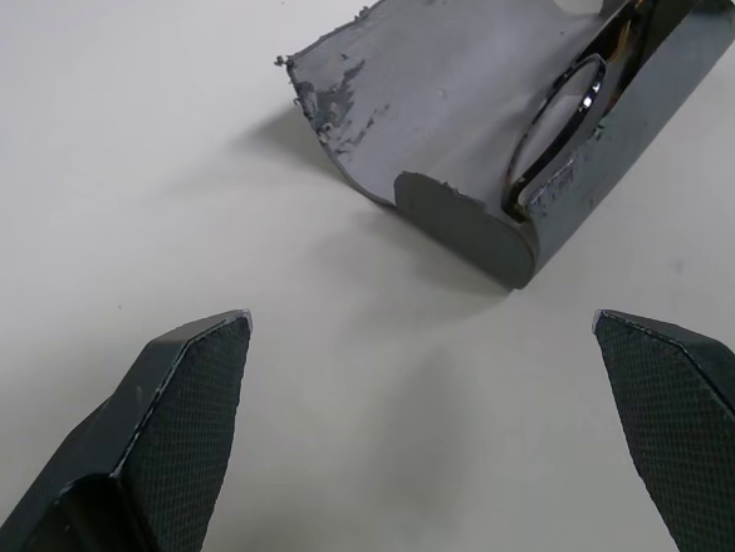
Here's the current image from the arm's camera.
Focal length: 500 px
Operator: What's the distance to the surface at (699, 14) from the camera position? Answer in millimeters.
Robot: The depth is 181 millimeters.
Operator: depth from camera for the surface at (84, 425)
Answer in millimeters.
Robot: 63 millimeters, roughly.
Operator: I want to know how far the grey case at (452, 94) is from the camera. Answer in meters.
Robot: The grey case at (452, 94) sits about 0.214 meters away.
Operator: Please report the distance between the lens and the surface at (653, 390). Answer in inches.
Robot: That's 3.2 inches.
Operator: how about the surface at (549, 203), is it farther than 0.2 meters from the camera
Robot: Nope
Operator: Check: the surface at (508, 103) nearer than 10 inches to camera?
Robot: Yep
